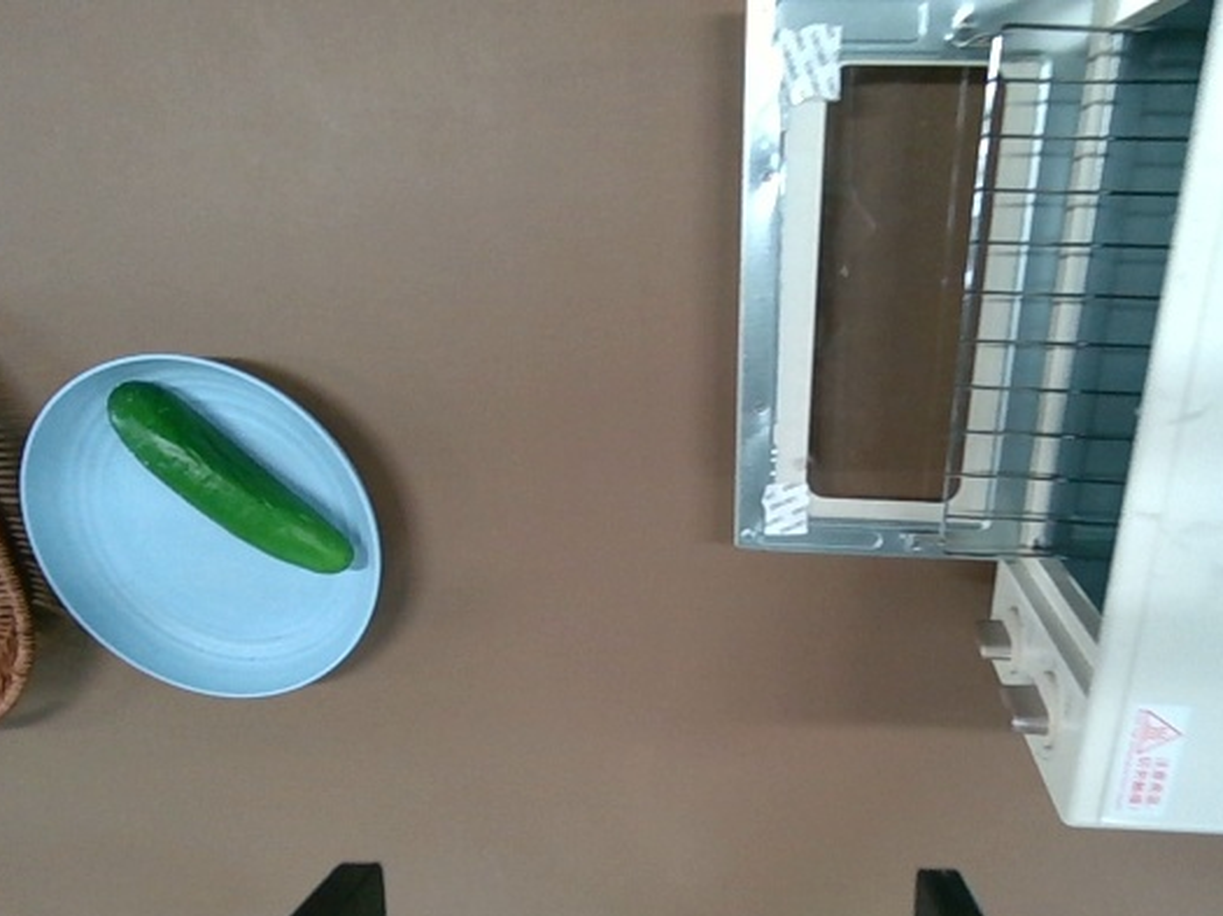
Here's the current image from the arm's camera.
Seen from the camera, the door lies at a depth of 0.480 meters.
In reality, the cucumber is 0.044 meters wide.
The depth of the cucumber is 0.524 meters.
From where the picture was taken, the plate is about 0.583 meters away.
